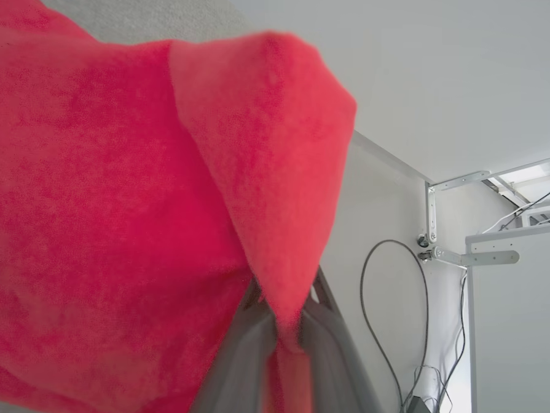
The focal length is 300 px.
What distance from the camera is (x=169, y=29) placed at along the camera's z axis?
0.251 meters

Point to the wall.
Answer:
(475,69)

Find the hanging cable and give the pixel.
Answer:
[427, 308]

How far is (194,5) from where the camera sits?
280 mm

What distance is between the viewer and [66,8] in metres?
0.199

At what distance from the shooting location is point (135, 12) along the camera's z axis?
234 millimetres
